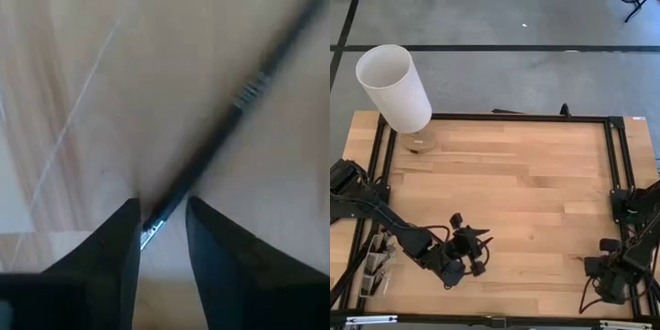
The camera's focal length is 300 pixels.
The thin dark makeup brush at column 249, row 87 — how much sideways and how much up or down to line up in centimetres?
right: 2.1, up: 4.7
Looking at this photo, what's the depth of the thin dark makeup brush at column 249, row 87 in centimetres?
8.3
